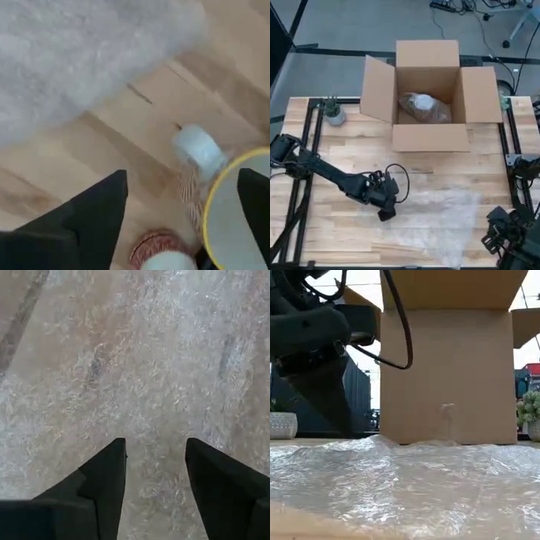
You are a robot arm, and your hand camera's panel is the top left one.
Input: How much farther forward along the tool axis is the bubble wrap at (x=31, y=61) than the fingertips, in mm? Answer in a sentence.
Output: The axial distance from the jaws to the bubble wrap at (x=31, y=61) is 136 millimeters.
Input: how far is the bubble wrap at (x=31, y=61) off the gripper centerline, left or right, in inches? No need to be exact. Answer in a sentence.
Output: The sideways correction needed to align the end effector with the bubble wrap at (x=31, y=61) is 5 inches to the left.
